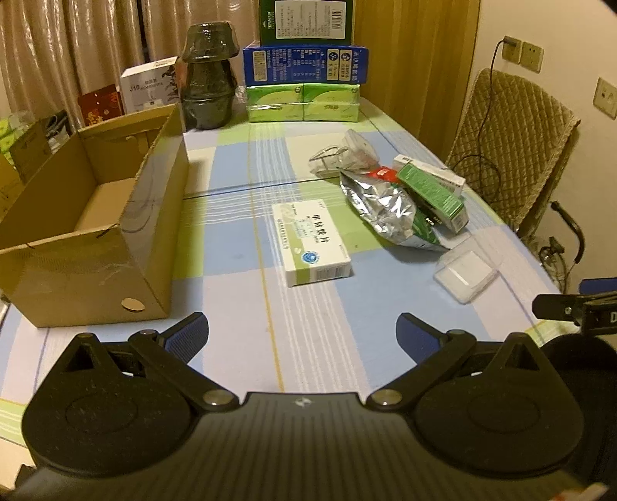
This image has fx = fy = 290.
lens-to-point at 155,280 distance	10.2 inches.
the point at 398,149 z distance from camera	21.8 inches.
lens-to-point at 386,461 distance	1.6 inches.
the point at 320,137 distance to camera	23.0 inches.
the point at 216,232 z distance from camera	14.8 inches.
distance camera to the point at 488,315	10.7 inches.
distance camera to the point at 182,236	14.5 inches.
